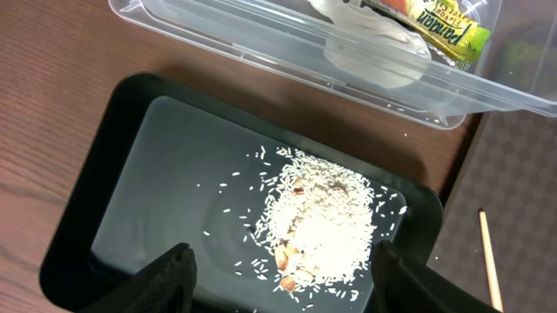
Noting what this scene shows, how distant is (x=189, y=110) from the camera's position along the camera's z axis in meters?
0.24

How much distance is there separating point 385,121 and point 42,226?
1.043ft

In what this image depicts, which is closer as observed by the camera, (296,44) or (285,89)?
(296,44)

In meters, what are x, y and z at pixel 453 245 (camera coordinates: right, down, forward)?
(0.160, 0.082, 0.259)

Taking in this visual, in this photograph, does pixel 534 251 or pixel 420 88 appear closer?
pixel 420 88

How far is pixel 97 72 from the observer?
0.24 meters

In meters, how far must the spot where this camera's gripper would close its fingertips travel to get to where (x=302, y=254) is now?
0.16

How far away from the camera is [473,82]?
156mm

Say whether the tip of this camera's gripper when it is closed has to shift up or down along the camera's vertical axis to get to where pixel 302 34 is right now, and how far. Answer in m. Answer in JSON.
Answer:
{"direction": "up", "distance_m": 0.106}

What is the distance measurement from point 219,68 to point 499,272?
319 mm

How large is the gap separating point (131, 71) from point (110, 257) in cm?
16.4

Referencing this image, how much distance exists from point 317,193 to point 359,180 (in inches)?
1.55

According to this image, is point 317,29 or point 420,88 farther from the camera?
point 420,88

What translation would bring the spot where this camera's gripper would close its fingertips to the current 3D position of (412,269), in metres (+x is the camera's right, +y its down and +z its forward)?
(0.035, -0.004, -0.022)

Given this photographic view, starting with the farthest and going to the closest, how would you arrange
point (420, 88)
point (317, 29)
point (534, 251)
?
point (534, 251), point (420, 88), point (317, 29)

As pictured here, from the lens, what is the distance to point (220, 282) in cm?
25.0

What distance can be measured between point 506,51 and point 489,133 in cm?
7.2

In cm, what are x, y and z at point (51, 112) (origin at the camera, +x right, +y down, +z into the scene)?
(-20.0, -3.9, 24.3)

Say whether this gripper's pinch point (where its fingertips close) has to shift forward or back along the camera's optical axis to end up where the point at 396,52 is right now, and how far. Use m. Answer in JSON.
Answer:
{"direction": "forward", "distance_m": 0.059}

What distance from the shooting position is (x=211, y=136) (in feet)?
0.81

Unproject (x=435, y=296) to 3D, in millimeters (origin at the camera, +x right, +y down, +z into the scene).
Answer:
(34, 30, 61)

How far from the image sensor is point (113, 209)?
0.802 feet

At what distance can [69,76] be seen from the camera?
0.799ft

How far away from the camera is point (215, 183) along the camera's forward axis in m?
0.25

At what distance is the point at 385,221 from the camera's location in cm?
25.5

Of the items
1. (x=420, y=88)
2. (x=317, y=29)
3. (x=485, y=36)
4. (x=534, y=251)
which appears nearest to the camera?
(x=317, y=29)

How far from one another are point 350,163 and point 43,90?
272mm
